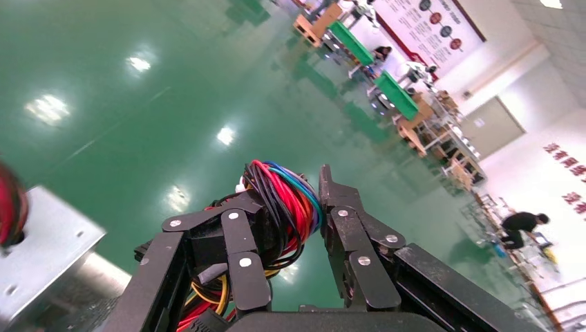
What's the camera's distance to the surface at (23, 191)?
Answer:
21.2 centimeters
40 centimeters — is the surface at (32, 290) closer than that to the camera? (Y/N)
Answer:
Y
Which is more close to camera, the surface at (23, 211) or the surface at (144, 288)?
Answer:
the surface at (144, 288)
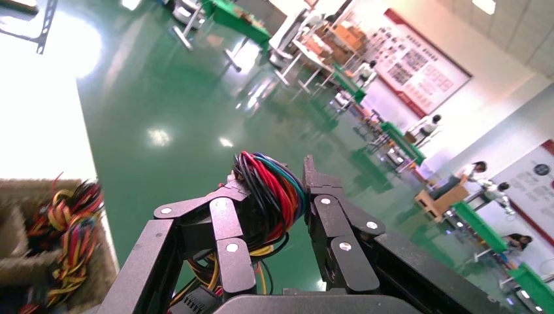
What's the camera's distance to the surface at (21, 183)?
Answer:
34.5 centimeters
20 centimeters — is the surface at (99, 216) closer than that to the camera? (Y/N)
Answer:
N
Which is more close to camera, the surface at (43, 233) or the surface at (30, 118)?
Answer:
the surface at (43, 233)
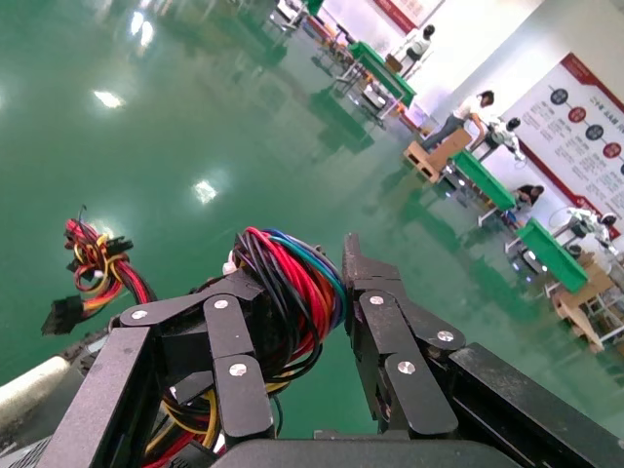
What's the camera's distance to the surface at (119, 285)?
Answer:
34.7 centimeters
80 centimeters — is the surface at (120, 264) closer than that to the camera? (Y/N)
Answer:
Y
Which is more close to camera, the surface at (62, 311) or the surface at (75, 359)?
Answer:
the surface at (62, 311)
